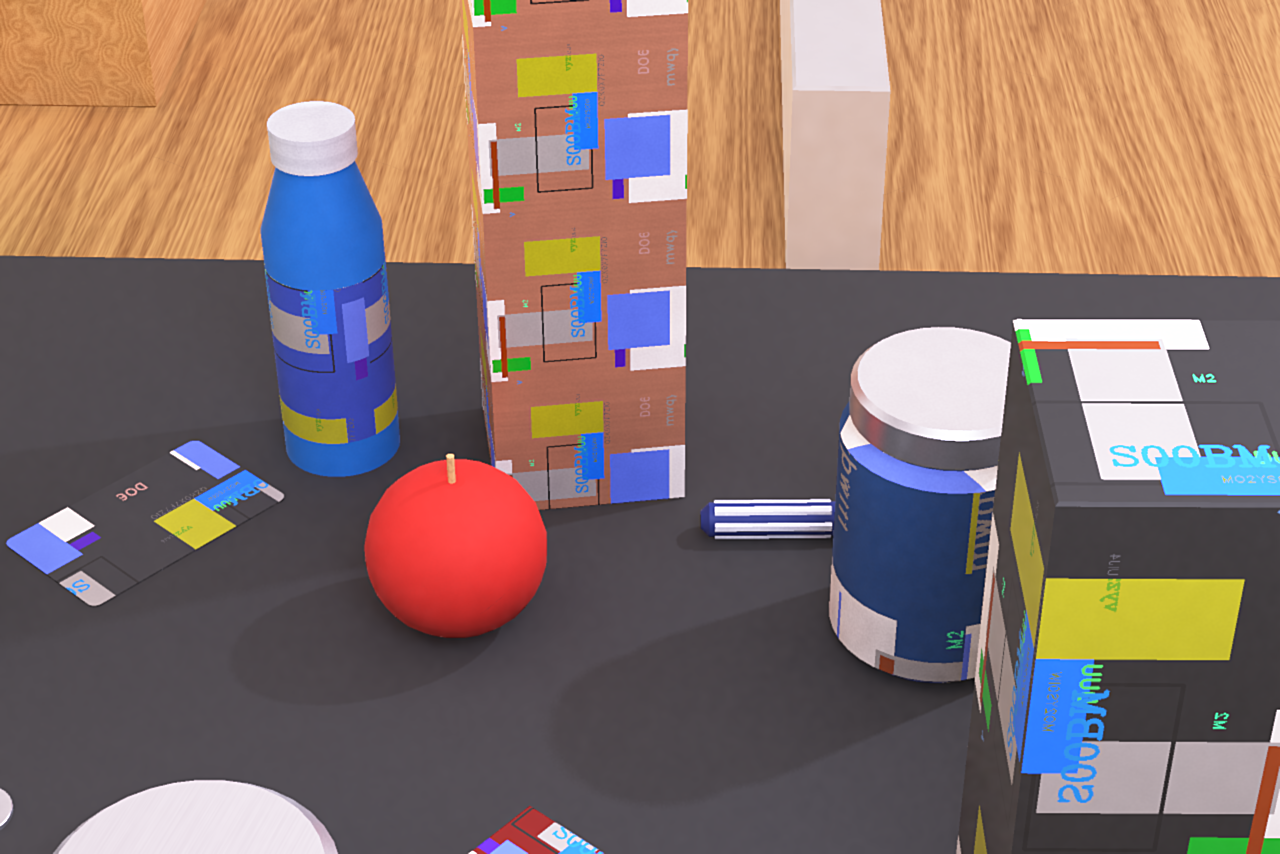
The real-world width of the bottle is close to 4.2cm.
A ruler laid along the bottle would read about 14.1cm.
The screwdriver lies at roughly 79.4cm from the camera.
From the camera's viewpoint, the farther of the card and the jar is the card.
